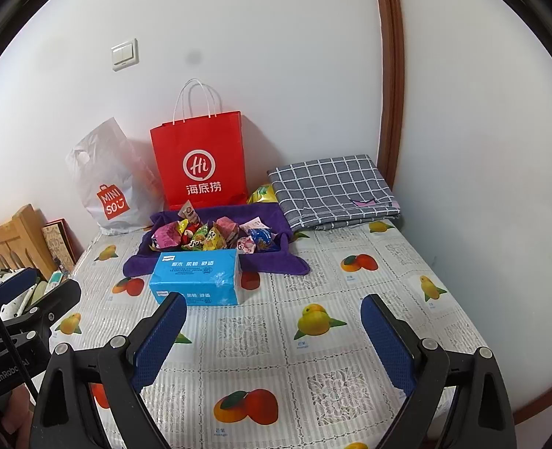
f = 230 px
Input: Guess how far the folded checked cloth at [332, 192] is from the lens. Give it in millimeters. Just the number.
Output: 617
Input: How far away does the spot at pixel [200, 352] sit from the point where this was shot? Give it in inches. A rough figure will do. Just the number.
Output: 11
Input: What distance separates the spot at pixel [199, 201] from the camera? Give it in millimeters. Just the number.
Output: 588
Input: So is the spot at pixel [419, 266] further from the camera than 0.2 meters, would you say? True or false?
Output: True.
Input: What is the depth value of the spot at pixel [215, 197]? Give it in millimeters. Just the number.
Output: 588
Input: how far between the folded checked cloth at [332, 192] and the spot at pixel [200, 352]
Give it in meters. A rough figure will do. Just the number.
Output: 0.51
